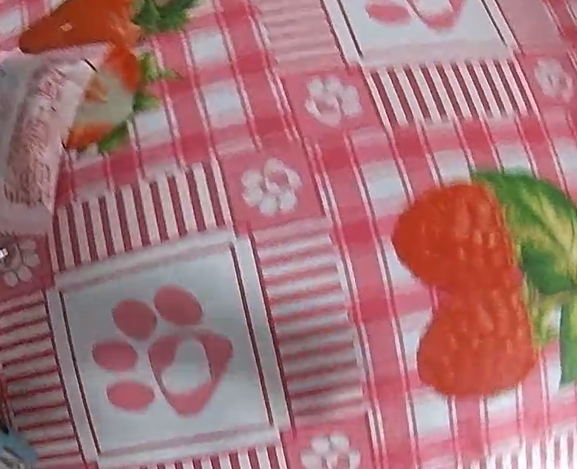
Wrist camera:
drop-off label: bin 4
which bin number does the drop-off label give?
The label gives bin 4.
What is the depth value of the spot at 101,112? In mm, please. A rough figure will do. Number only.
267
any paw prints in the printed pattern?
Yes, several paw prints.
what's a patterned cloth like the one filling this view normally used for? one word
Covering
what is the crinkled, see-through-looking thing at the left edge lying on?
It's lying on the pink and white patterned cloth.
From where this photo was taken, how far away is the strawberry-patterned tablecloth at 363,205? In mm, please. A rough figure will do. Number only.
257
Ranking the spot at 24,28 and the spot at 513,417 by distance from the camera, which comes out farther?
spot at 24,28
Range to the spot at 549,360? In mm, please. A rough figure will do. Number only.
244
